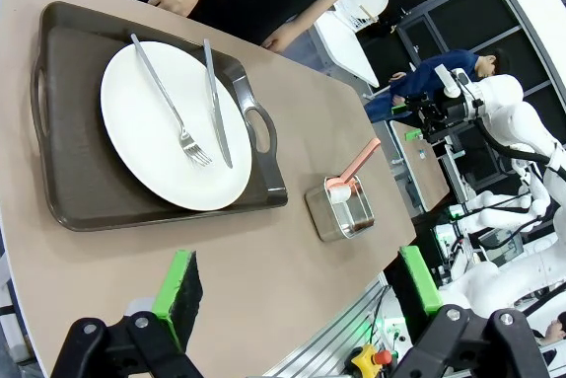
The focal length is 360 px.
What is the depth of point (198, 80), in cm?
53.5
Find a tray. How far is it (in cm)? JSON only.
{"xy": [93, 191], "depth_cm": 33.7}
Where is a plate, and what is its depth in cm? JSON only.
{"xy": [141, 125], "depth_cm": 41.3}
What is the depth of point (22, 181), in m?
0.272
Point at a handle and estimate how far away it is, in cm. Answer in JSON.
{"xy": [374, 143], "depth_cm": 68.2}
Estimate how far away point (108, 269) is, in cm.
31.7
